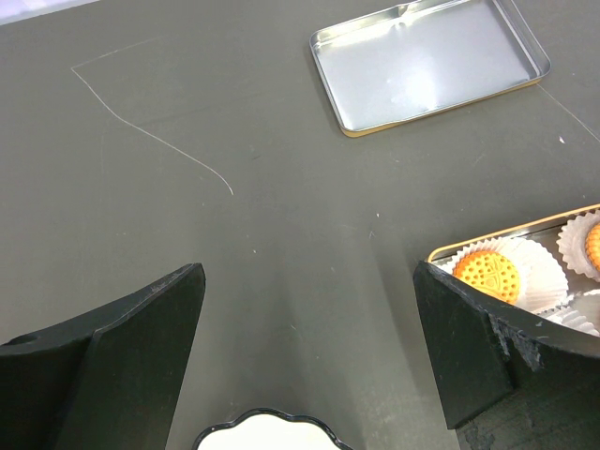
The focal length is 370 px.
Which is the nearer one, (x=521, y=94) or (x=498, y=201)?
(x=498, y=201)

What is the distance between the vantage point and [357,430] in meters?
0.254

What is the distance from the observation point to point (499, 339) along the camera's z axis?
0.082 metres

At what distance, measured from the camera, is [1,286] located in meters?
0.316

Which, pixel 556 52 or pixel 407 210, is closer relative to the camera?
pixel 407 210

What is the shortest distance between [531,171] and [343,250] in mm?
169

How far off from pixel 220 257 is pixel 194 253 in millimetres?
23

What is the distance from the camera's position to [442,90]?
0.332m

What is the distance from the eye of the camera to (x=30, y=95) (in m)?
0.381

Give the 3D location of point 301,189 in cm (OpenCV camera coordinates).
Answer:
(-0.3, -3.1, 31.5)

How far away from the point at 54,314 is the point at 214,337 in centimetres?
14.1

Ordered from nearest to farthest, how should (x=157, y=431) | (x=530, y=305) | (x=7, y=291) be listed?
(x=157, y=431) → (x=530, y=305) → (x=7, y=291)

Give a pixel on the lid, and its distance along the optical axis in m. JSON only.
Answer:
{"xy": [432, 60], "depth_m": 0.343}

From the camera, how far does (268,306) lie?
28.7 centimetres

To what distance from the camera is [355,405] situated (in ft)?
0.849

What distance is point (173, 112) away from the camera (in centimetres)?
35.4

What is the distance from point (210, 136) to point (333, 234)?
149 millimetres

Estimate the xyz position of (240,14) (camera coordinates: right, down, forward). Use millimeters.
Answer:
(-68, -224, 385)

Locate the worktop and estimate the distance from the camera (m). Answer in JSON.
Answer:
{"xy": [187, 141], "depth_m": 0.342}
